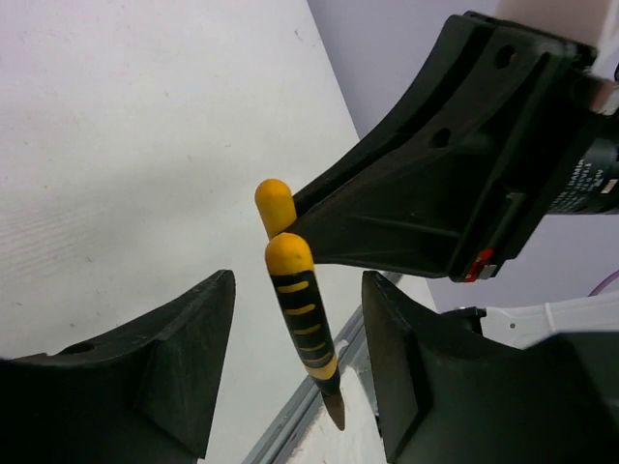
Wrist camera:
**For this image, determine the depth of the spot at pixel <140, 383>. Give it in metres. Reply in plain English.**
The range from the camera to the spot at pixel <140, 383> is 0.070 meters.

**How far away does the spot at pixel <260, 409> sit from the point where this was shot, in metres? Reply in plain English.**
From the viewpoint of this photo, the spot at pixel <260, 409> is 0.358 meters away.

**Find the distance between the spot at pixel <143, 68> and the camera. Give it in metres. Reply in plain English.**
The spot at pixel <143, 68> sits 0.347 meters from the camera.

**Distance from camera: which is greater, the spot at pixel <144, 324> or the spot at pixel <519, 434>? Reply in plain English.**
From the camera's viewpoint, the farther of the spot at pixel <144, 324> and the spot at pixel <519, 434> is the spot at pixel <144, 324>.

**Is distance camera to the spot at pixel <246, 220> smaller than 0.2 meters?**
No.

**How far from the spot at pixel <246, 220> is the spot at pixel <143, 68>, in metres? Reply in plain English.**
Going straight from the spot at pixel <143, 68> to the spot at pixel <246, 220> covers 0.175 meters.

